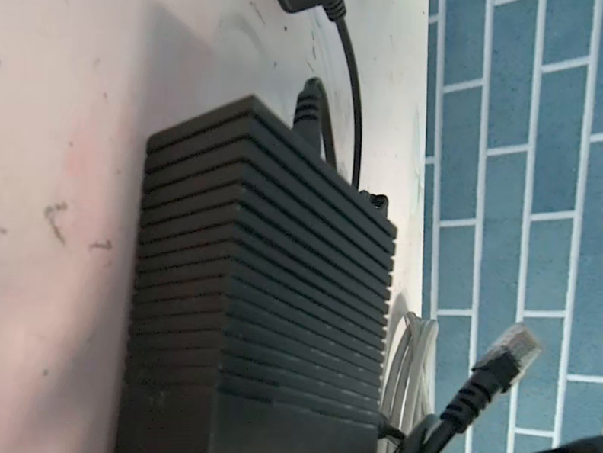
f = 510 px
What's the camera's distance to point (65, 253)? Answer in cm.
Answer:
8.5 centimetres
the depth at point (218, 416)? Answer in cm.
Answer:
8.5 centimetres
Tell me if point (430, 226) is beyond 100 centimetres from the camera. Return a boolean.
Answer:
False
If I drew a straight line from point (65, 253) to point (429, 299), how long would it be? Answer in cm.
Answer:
58.6 centimetres
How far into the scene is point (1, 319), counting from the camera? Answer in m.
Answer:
0.071 metres
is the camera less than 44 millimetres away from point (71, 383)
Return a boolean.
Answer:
False
